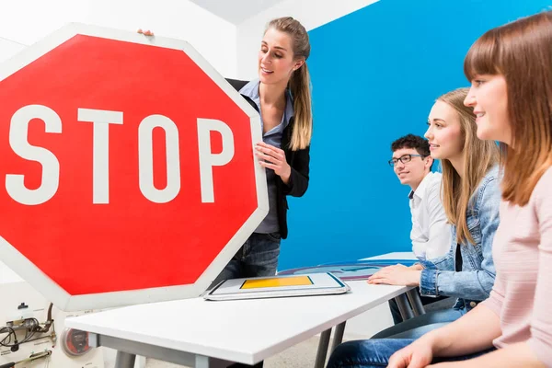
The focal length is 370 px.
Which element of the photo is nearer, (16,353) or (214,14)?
(16,353)

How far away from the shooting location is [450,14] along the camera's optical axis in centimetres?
220

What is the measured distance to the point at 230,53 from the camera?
338cm

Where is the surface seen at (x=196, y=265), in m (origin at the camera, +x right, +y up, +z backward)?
(-0.16, -0.16, -0.73)

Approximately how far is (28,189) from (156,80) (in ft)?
1.05

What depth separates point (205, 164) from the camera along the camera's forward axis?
78 cm

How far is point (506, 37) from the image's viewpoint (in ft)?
1.99

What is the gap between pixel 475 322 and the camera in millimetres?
680

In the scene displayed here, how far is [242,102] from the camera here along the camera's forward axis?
0.85 meters

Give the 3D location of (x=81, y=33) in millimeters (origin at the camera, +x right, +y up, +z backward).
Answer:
(-378, 292, -717)

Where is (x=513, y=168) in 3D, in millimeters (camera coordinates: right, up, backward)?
(383, 24, -595)

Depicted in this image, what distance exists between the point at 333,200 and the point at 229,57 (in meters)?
1.67

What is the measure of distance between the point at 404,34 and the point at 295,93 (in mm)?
1617

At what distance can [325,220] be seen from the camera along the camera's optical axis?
2.70 meters

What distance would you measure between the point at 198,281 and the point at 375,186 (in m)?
1.93

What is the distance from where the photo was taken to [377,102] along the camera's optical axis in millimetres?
2510

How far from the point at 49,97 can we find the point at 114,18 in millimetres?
2117

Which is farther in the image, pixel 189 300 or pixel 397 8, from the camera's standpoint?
pixel 397 8

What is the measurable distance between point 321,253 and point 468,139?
5.52 ft

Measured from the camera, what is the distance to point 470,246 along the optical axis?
989mm

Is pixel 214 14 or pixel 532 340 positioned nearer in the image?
pixel 532 340

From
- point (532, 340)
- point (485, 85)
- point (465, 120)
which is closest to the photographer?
point (532, 340)

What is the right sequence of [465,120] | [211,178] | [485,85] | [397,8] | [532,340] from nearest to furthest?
[532,340] → [485,85] → [211,178] → [465,120] → [397,8]
